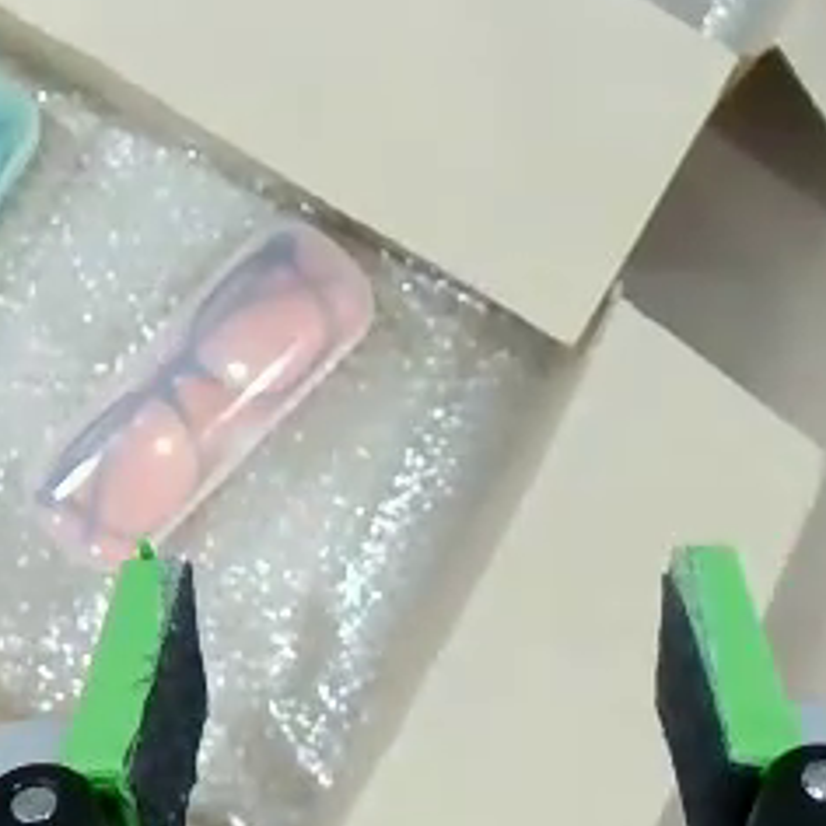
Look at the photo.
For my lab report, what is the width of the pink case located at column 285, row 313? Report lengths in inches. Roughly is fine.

Best guess: 2 in.

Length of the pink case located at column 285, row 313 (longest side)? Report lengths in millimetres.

I'd put the pink case located at column 285, row 313 at 170 mm.

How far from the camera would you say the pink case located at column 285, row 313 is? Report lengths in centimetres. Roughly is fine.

It's about 53 cm away.

